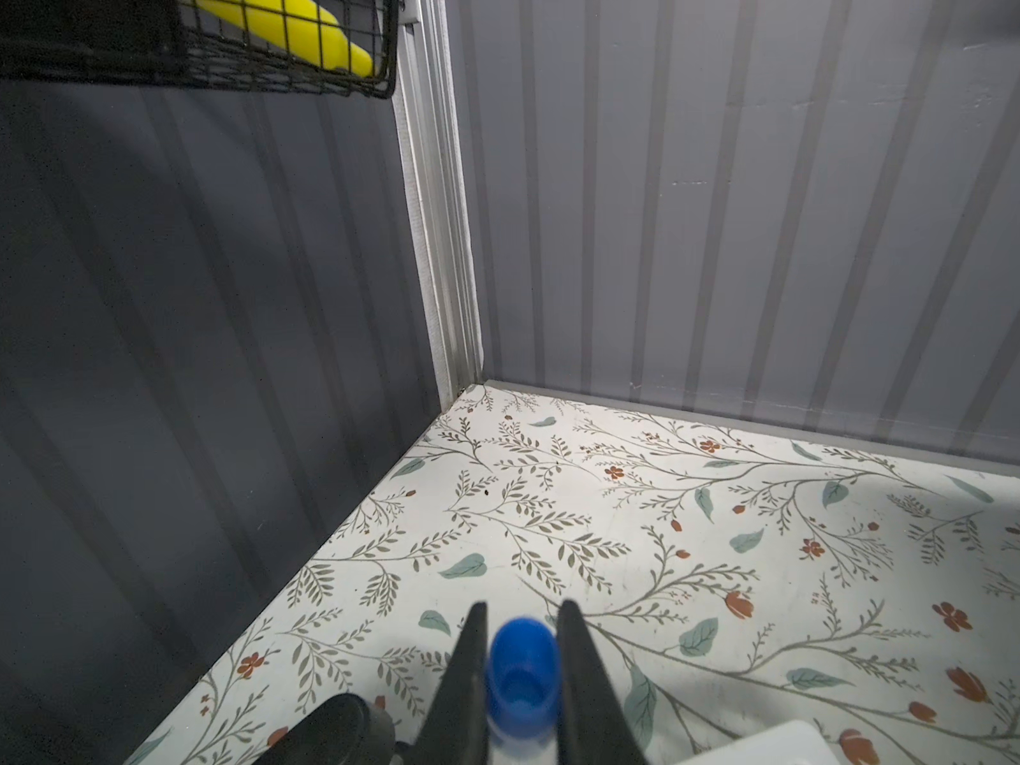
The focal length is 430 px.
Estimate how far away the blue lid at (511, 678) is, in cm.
7.1
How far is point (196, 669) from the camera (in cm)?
28.5
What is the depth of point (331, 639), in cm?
25.7
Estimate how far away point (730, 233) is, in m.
0.372
